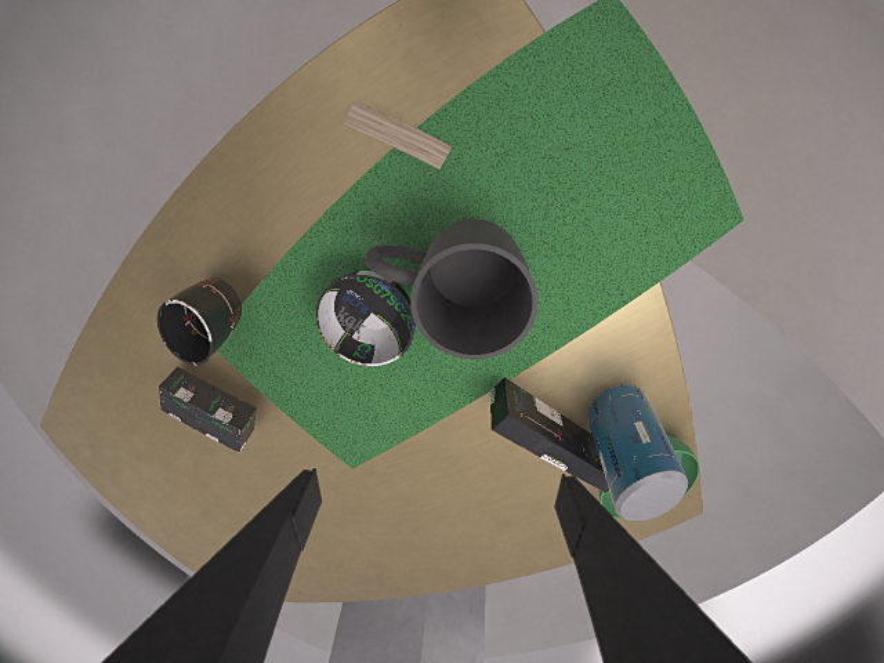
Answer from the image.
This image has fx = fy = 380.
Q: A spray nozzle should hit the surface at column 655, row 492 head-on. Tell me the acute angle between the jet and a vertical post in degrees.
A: 0
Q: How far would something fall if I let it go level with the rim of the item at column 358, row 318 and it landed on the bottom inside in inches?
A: 1.2
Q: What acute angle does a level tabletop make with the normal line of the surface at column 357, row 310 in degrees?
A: 89
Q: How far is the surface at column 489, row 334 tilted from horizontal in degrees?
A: 89
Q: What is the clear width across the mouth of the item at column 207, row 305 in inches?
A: 2.4
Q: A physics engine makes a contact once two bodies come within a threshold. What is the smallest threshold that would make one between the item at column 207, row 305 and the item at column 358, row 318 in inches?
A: 3.6
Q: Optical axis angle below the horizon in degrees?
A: 61
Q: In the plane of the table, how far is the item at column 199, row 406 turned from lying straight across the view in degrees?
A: 24
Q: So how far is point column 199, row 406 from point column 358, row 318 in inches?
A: 8.6
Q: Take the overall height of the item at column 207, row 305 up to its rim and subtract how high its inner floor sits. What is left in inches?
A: 2.3
